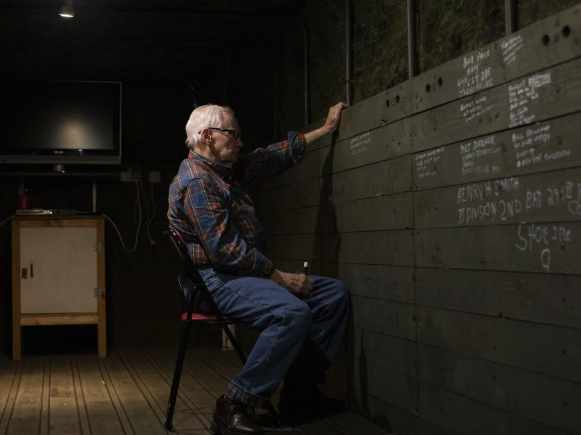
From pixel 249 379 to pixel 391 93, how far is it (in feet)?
3.95

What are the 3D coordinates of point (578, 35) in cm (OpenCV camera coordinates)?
(68, -43, 158)

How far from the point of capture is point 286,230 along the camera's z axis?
3734 mm

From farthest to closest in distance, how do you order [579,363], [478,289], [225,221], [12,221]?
[12,221]
[225,221]
[478,289]
[579,363]

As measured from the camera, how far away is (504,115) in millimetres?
1858

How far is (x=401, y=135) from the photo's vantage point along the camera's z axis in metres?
2.46

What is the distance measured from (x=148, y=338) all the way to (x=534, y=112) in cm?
406

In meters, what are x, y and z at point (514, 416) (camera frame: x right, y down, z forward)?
(0.62, 0.55, 1.85)

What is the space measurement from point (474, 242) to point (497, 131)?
1.13 feet

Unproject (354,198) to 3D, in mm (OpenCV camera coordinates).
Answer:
(276, -83, 2842)

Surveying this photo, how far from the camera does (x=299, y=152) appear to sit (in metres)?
3.12

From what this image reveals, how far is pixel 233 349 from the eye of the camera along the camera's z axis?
188 inches

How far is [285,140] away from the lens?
3.18 metres

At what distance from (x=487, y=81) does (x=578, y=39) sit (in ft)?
1.20

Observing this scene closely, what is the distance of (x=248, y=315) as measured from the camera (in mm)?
2541

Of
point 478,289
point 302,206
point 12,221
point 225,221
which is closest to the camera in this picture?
point 478,289

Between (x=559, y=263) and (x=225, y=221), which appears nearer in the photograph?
(x=559, y=263)

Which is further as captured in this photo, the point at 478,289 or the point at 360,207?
the point at 360,207

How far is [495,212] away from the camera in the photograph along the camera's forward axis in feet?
6.25

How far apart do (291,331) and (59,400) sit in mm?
1478

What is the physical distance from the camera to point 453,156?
2116mm

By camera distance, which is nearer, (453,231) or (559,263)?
(559,263)

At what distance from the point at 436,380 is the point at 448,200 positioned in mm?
611
